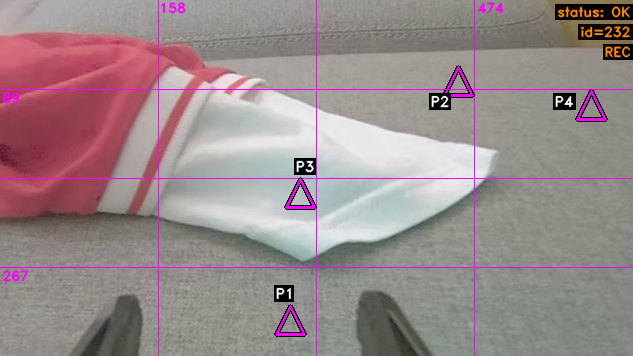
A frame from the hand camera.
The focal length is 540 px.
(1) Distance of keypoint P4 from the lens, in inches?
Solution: 11.0 inches
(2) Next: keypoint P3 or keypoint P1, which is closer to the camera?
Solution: Keypoint P1
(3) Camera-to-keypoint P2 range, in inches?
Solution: 12.0 inches
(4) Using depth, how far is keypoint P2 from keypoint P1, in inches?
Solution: 7.6 inches
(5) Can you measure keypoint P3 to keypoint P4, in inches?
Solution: 6.6 inches
